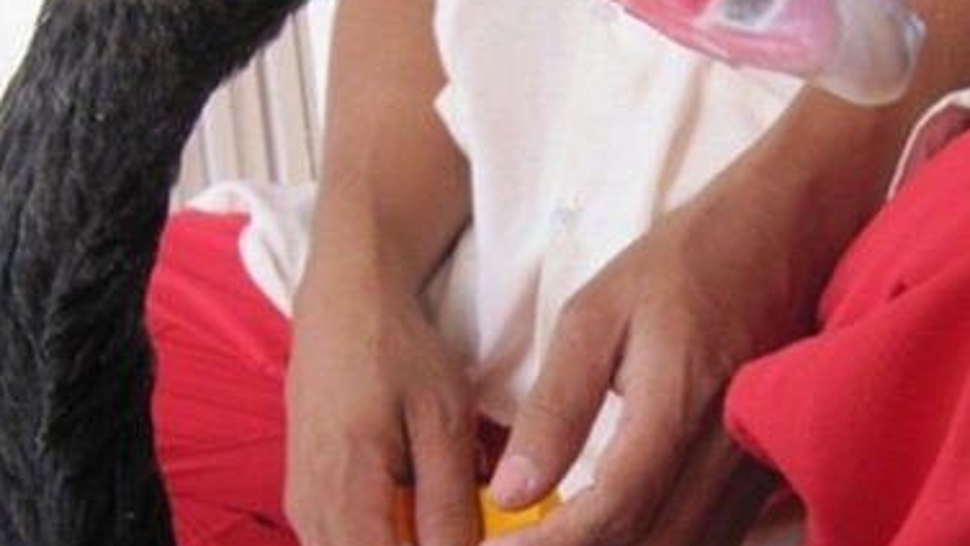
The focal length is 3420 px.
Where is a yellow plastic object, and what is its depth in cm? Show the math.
Pixel: (485, 511)
Endpoints: (397, 516), (562, 503)
Size in the image = √((562 - 397)² + (516 - 503)²) = 166 px
Actual size ≈ 6.6 cm
Distance from the camera = focal length · actual size / size in the image = 3420 · 6.6 / 166 = 136.0 cm
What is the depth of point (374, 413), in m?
1.383
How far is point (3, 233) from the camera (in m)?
1.143
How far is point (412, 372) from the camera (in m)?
1.400
